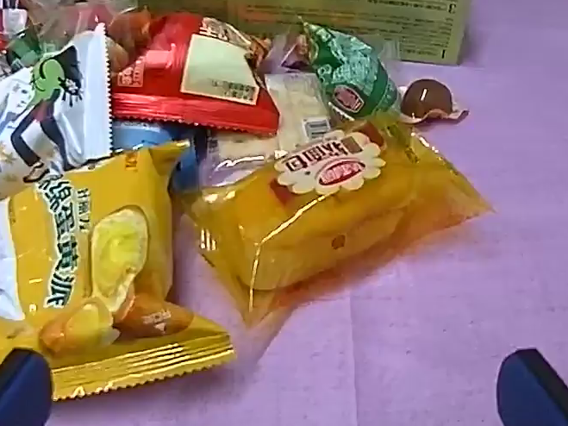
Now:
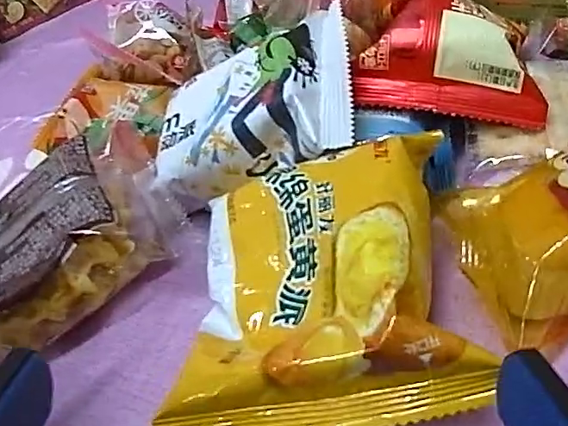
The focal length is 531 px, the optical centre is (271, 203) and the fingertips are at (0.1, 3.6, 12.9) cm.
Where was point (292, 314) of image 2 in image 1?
[61, 297]
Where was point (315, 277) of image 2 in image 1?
[77, 266]
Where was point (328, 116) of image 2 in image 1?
[90, 131]
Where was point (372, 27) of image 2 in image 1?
[132, 45]
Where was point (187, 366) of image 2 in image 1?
out of view
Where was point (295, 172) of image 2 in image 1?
[61, 180]
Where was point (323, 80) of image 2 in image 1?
[87, 99]
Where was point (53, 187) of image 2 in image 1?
out of view
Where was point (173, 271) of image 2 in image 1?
out of view
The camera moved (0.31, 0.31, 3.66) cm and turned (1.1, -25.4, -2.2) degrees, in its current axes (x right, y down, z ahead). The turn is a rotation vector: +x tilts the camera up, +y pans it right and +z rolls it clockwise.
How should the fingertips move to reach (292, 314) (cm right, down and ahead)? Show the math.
Same point in image 1: (61, 297)
Lens distortion: too large to triangulate
Estimated depth: about 12.6 cm
Right of the camera = (x - centre x) * depth / focal length = (292 - 271) * 12.6 / 531 = 0.5 cm
Down from the camera = (y - centre y) * depth / focal length = (314 - 203) * 12.6 / 531 = 2.6 cm
Offset = (right, down, depth) - fingertips = (0.5, 2.6, 12.6) - (0.1, 3.6, 12.9) = (0.4, -1.0, -0.3) cm
Between the fingers? maybe
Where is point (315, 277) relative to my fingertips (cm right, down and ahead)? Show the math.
Same point in image 1: (77, 266)
Lens distortion: small
Without the rotation = (77, 266) rotated by (-1.1, 25.4, 2.2) degrees = (318, 270)
Disparity in y = 270 - 277 = -7 px, too small to triangulate
Estimated depth: about 12.8 cm
Right of the camera = (x - centre x) * depth / focal length = (315 - 271) * 12.8 / 531 = 1.1 cm
Down from the camera = (y - centre y) * depth / focal length = (277 - 203) * 12.8 / 531 = 1.8 cm
Offset = (right, down, depth) - fingertips = (1.1, 1.8, 12.8) - (0.1, 3.6, 12.9) = (1.0, -1.8, -0.1) cm
Between the fingers? no
